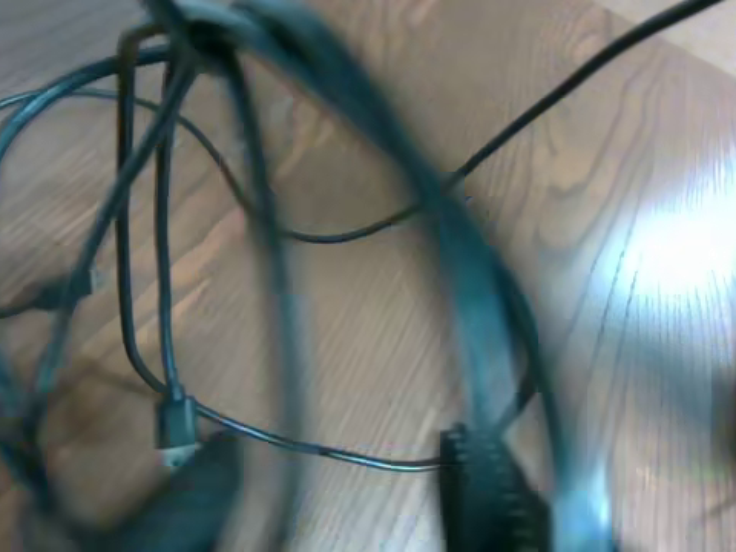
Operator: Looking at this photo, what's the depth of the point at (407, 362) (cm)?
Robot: 31.3
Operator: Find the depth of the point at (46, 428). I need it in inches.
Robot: 9.2
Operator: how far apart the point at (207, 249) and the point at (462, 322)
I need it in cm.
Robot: 17.5
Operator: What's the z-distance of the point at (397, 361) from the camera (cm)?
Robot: 31.1
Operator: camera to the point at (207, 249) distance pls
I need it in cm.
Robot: 31.2
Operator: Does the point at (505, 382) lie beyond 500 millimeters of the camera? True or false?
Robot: False.
